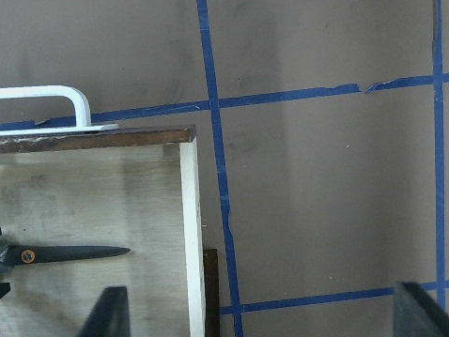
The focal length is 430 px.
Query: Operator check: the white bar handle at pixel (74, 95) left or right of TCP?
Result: left
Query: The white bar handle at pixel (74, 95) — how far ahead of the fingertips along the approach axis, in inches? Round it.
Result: 6
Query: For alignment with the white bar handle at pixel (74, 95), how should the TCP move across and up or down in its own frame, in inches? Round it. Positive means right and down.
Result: [-5, -3]
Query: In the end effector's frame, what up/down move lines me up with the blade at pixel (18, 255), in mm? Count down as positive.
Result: 56
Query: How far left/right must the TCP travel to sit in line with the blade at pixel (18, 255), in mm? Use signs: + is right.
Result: -178
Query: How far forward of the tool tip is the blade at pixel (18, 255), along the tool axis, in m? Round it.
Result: 0.18
